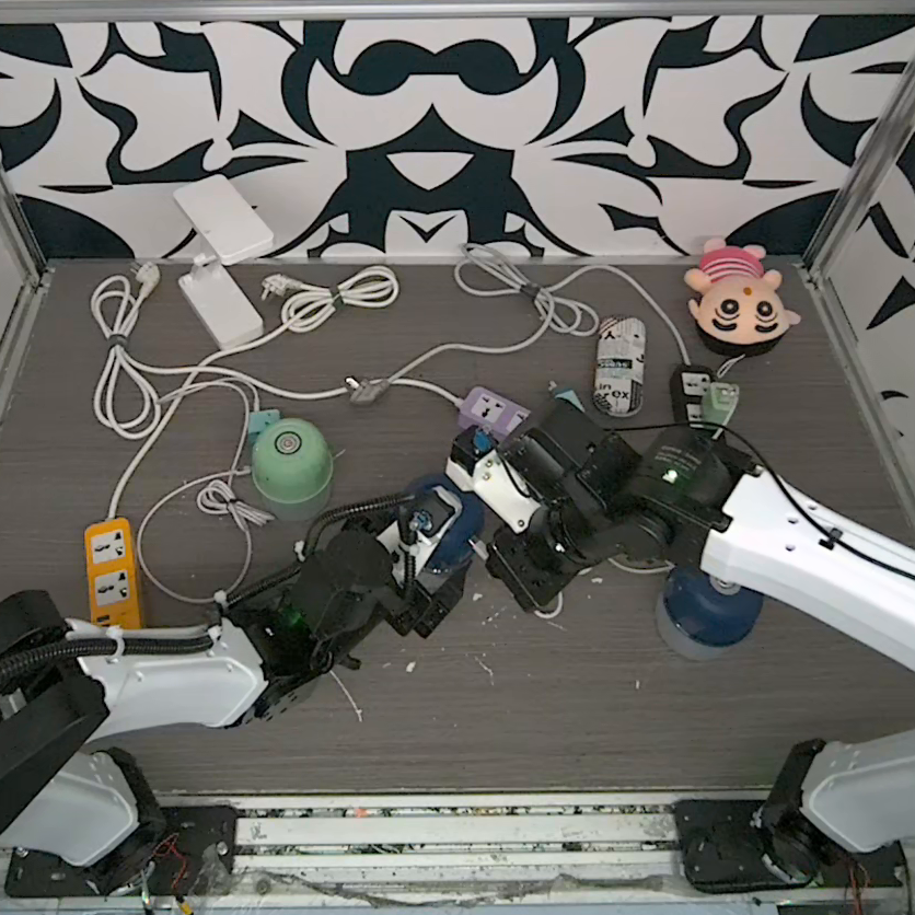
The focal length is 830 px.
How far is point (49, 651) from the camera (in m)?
0.488
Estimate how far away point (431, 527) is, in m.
0.719
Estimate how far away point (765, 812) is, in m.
0.683
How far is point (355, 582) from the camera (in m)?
0.642
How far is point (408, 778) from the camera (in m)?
0.799
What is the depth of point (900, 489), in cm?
102.9
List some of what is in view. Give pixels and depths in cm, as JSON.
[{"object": "blue cordless grinder front", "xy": [702, 615], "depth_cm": 80.2}, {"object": "green charger adapter", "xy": [717, 401], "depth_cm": 98.1}, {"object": "white folding desk lamp", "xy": [229, 232], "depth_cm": 91.0}, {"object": "cream thick power cord", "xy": [366, 390], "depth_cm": 104.9}, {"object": "pink cartoon face toy", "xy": [737, 305], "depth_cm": 106.5}, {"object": "purple power strip", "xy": [476, 400], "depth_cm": 104.4}]
